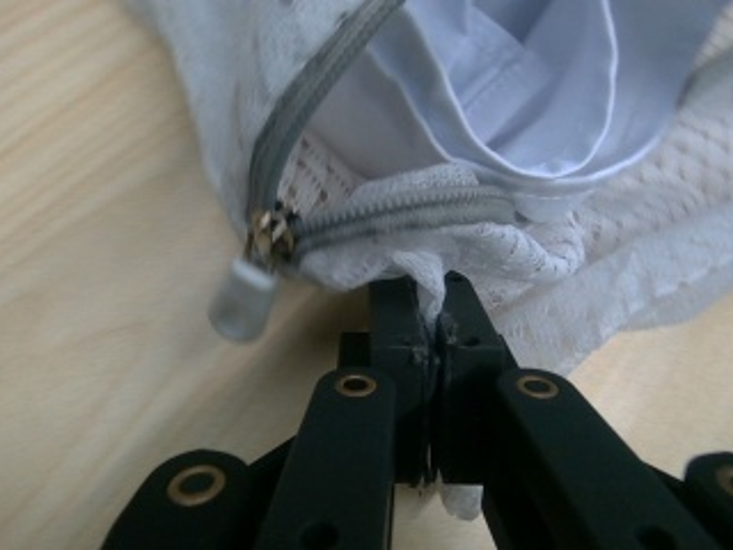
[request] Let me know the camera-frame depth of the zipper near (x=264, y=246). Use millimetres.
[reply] 92 millimetres
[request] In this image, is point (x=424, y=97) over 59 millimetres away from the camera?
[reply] Yes
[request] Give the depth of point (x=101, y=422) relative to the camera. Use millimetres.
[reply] 103 millimetres
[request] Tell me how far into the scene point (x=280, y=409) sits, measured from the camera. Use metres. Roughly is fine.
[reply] 0.11 metres
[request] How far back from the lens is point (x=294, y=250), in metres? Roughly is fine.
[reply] 0.09 metres
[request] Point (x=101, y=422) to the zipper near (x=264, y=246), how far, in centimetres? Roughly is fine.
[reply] 5 centimetres
